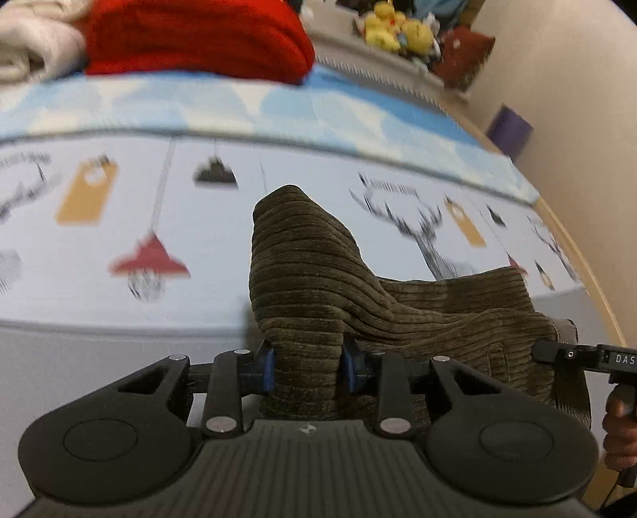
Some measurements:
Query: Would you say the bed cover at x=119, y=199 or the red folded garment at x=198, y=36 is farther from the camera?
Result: It's the red folded garment.
